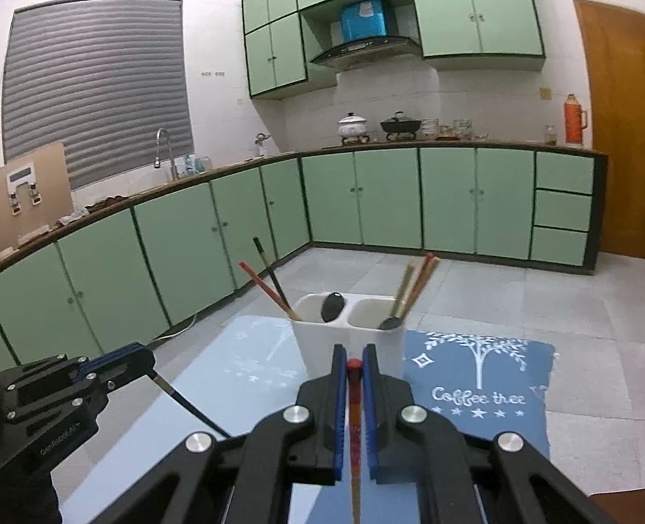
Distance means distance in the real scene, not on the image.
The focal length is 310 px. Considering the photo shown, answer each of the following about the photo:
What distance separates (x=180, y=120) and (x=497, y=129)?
7.691 feet

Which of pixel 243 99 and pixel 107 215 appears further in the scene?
pixel 243 99

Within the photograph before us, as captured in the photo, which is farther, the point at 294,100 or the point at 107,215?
the point at 294,100

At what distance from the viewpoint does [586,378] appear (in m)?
0.807

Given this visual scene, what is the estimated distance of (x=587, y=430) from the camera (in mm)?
617

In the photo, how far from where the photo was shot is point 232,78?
228.6 centimetres

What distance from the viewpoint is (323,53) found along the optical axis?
1935 millimetres

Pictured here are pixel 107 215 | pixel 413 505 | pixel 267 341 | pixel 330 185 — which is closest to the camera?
pixel 413 505

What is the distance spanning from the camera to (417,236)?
2.058 m

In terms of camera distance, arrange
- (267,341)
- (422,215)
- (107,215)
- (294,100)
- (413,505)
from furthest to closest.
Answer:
(294,100) → (422,215) → (107,215) → (267,341) → (413,505)

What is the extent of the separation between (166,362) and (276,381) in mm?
1198

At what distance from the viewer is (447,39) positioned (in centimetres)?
147.1

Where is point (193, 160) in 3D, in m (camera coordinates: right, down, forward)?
(-0.978, -0.762, 2.122)

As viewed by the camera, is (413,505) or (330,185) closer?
(413,505)

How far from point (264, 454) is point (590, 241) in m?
2.085

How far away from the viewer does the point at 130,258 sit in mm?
1348

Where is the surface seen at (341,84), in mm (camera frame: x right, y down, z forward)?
(135, -1566, 2425)

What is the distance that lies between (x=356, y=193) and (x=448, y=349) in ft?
6.043

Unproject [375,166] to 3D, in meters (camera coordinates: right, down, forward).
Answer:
(0.353, -0.652, 2.028)

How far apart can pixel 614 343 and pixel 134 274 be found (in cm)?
232.0

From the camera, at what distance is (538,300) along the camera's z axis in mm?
1347

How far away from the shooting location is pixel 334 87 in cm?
247.8

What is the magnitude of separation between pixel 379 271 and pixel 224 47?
229.1cm
